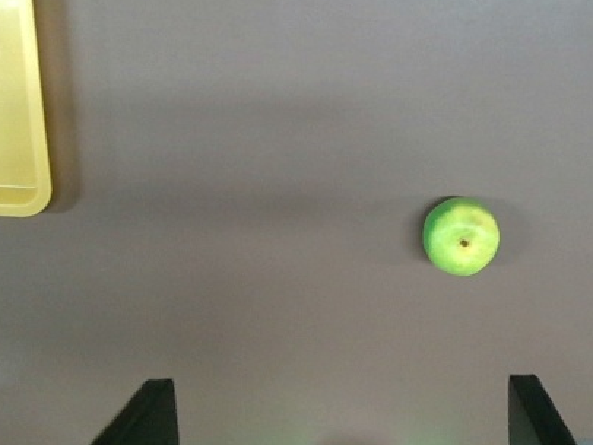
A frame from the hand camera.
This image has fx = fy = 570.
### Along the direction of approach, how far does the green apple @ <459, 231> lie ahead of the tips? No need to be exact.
0.41 m

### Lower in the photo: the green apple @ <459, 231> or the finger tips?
the finger tips

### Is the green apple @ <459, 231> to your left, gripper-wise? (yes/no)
no

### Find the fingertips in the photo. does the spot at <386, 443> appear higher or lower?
lower

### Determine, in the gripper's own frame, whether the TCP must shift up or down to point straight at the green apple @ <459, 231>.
down

